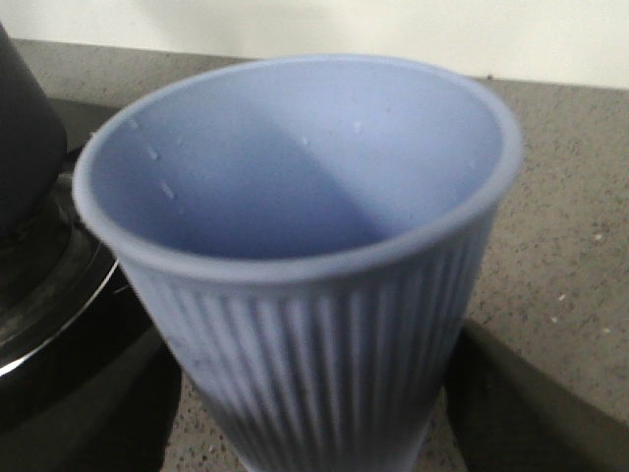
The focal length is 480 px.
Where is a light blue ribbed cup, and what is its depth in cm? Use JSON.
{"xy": [293, 208], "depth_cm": 13.9}
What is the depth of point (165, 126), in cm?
11.0
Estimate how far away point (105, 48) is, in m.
0.52
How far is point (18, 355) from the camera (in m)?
0.24
